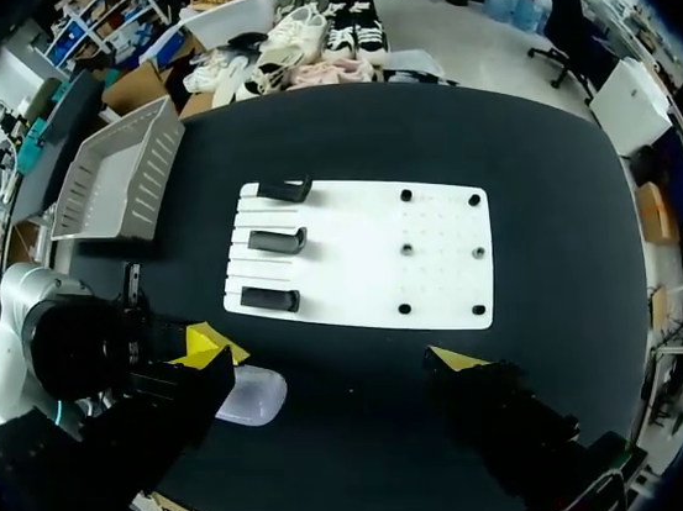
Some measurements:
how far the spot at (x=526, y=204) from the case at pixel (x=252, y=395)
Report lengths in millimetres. 345 mm.
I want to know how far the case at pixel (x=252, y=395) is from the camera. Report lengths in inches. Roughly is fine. 4 in.
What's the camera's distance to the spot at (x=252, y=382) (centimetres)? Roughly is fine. 11 cm.
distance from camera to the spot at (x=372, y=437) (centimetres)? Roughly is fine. 23 cm.
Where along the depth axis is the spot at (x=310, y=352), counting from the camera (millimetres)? 263 mm.
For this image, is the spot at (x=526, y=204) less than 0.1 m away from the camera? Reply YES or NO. NO.
